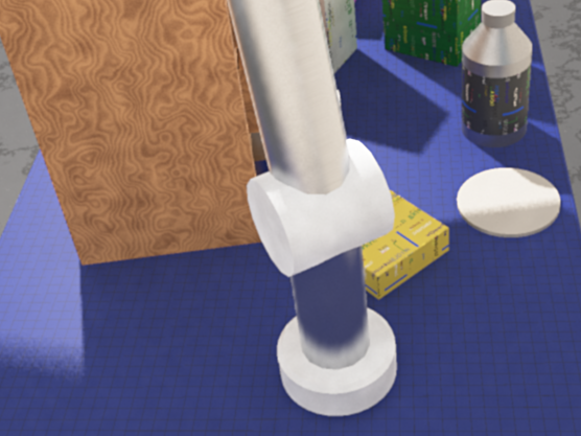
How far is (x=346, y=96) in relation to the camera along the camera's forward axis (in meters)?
1.034

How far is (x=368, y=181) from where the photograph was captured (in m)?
0.613

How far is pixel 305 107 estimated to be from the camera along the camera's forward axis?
0.575m

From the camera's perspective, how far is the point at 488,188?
891 mm

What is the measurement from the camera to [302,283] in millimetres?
659

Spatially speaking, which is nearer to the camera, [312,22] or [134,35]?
[312,22]

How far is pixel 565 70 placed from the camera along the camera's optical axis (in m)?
2.580

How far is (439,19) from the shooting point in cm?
102.6

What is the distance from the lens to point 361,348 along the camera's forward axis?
2.324 feet

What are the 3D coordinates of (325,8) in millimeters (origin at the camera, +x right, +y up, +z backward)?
(37, 223, -1009)

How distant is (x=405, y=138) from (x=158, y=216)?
27.7cm

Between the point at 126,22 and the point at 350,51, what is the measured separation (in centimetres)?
42.4

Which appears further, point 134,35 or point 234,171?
point 234,171

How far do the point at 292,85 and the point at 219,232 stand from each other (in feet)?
1.043

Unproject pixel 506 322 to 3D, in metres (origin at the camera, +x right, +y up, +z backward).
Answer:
(0.176, -0.085, -0.773)

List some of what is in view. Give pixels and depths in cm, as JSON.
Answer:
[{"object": "coaster", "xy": [508, 202], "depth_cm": 87.4}, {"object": "bottle", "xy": [495, 78], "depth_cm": 88.8}]

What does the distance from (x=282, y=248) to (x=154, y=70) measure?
21.3 centimetres
